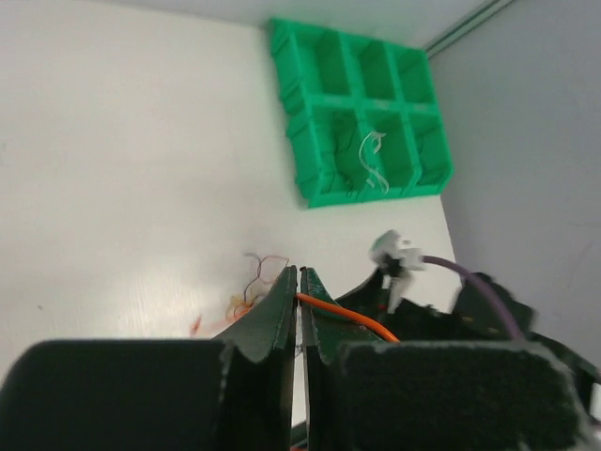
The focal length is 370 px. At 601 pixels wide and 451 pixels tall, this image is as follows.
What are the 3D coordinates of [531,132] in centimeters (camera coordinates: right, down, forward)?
(46.8, -20.4, 74.8)

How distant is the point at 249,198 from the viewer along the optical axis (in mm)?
609

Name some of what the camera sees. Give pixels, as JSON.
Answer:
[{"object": "orange wire", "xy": [346, 315]}]

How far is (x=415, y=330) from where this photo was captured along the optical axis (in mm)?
383

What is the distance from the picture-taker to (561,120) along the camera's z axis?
2.306 ft

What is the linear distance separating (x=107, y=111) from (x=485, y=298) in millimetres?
528

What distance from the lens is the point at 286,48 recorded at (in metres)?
0.64

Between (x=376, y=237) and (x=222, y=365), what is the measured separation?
0.73 m

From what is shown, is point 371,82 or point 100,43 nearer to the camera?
point 100,43

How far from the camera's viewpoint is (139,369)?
32 millimetres

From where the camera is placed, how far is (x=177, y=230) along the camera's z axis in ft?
1.77

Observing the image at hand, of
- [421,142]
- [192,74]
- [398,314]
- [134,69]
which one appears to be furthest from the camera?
[421,142]

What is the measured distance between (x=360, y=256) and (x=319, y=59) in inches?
15.58

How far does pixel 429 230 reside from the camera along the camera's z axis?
2.740 feet

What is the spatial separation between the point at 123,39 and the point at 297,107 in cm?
28.2

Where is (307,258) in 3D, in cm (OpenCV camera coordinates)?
(0.8, 4.8, 65.2)

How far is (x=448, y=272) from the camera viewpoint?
84.8cm
